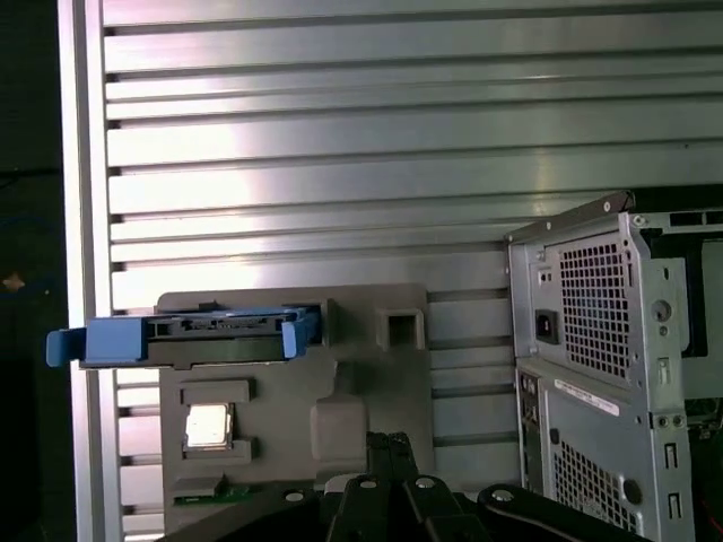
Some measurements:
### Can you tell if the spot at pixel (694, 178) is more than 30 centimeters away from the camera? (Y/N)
Y.

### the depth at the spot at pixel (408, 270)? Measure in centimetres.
Approximately 36.8 centimeters.

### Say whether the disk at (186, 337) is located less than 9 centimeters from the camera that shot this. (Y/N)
N.

